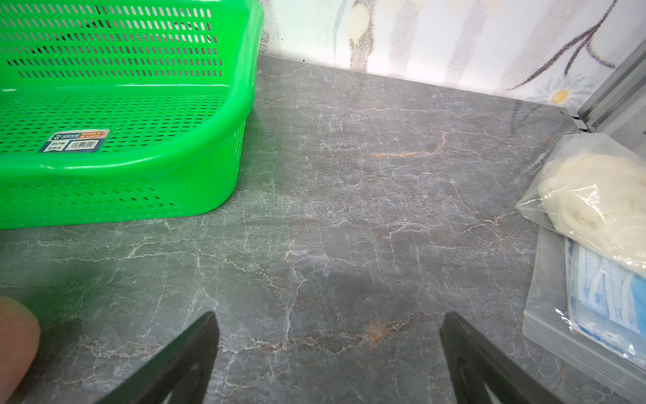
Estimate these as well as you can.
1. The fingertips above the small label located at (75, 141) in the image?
No.
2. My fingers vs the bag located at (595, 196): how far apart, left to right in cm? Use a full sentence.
Centering the tool tip on the bag located at (595, 196) calls for a sideways translation of 21 centimetres right.
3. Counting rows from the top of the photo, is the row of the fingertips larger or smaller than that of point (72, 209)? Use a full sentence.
The row number is larger for the fingertips.
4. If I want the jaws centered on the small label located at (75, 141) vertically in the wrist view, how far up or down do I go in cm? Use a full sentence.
The gripper-frame vertical offset from the gripper line to the small label located at (75, 141) comes out to 3 centimetres up.
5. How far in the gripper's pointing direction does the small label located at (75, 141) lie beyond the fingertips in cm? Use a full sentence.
For the fingertips to be even with the small label located at (75, 141), the arm must advance 18 centimetres.
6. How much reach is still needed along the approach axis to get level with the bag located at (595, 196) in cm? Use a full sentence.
Along the gripper's pointing direction, the bag located at (595, 196) lies ahead of the fingertips by 10 centimetres.
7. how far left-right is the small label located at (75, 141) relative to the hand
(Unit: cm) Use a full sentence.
The off-center distance of the small label located at (75, 141) from the gripper centerline is 28 centimetres left.
